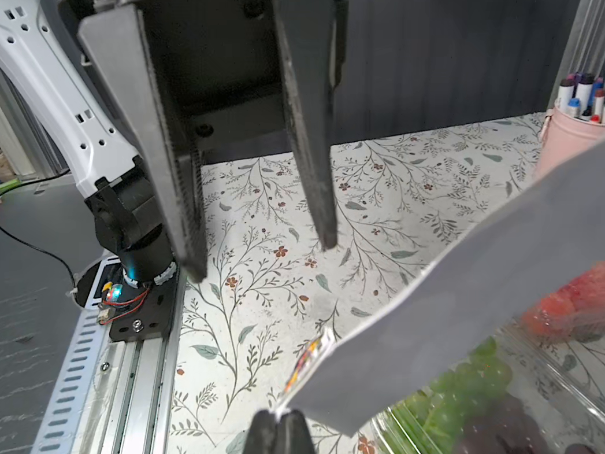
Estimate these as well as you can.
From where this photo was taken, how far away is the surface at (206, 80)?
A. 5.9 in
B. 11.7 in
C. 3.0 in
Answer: A
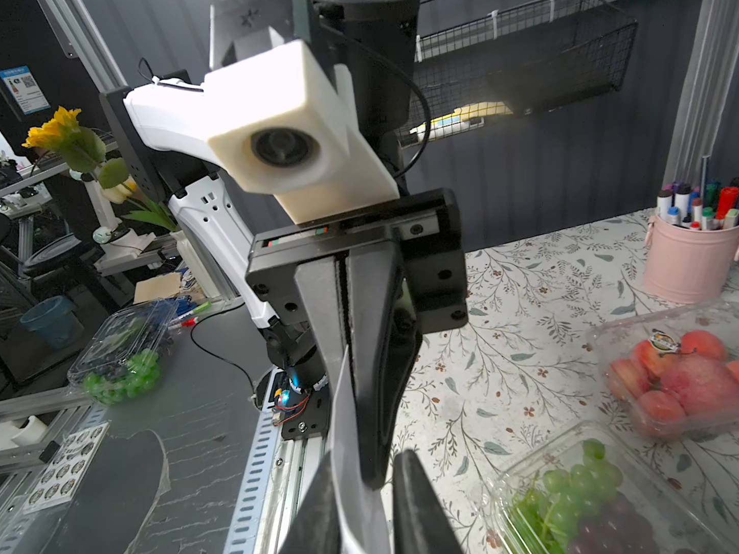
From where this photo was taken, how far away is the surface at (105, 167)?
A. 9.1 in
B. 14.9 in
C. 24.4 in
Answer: C
